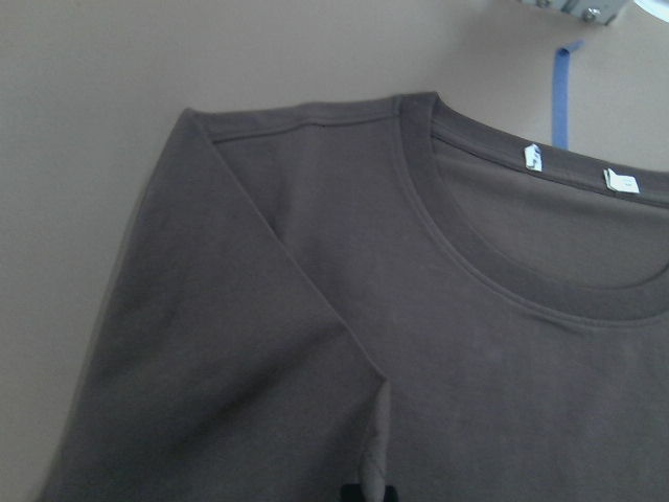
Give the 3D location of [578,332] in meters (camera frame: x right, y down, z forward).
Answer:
(0.122, 0.039, 0.243)

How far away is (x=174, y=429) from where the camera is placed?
19.5cm

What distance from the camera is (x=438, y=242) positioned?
247mm

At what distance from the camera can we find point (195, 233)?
0.23 meters

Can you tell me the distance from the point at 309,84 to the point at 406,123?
0.188 feet

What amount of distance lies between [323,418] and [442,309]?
0.08 m

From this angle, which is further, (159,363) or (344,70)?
(344,70)

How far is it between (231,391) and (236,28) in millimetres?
196

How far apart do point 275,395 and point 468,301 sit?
10.3cm

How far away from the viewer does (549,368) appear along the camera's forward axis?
233 millimetres

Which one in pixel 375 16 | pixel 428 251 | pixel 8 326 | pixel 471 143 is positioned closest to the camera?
pixel 8 326

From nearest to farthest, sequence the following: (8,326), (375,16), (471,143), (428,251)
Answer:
(8,326), (428,251), (471,143), (375,16)

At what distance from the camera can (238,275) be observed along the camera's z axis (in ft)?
0.73

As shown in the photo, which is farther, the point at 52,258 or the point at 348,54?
the point at 348,54

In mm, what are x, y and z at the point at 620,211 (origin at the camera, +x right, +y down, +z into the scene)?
(161, -24, 274)

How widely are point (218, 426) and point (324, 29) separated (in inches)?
8.71

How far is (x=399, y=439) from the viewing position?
0.21m

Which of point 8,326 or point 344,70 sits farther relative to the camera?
point 344,70

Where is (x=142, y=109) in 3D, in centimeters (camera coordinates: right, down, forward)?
(-9.6, -7.2, 24.3)

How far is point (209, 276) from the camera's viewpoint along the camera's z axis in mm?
221

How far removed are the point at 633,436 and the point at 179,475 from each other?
0.675ft

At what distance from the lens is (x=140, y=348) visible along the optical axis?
0.20 m

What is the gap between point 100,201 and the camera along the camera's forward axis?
22.3 centimetres
